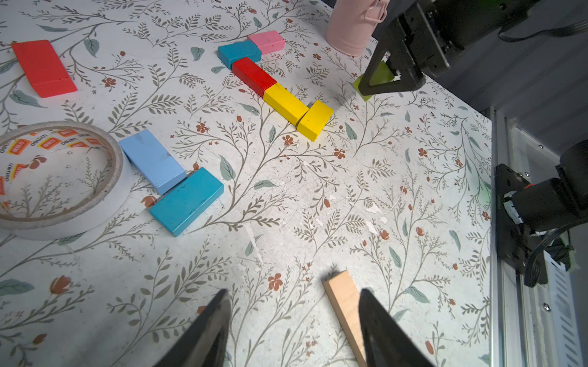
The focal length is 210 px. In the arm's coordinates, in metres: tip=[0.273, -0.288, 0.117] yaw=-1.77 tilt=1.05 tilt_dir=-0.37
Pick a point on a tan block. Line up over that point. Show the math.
Tan block: at (345, 304)
Where the gripper would land: (261, 308)
Gap right in the image ≈ 0.074 m
Gap up in the image ≈ 0.003 m
Image right, in the arm's axes = (cos(yaw), sin(yaw)) = (cos(-1.77), sin(-1.77)) = (-0.198, -0.980)
Image up, in the arm's axes = (-sin(yaw), cos(yaw)) = (0.980, -0.198)
Move = gap right × image right + gap up × image up = 0.074 × (-0.198, -0.980) + 0.003 × (0.980, -0.198) = (-0.012, -0.073) m
Goal = tip + move = (0.273, -0.288) + (-0.012, -0.073) = (0.261, -0.361) m
Length of the move = √((-0.012)² + (-0.073)²) = 0.074 m
Already lined up (within 0.02 m)? 0.074 ≥ 0.02, so no
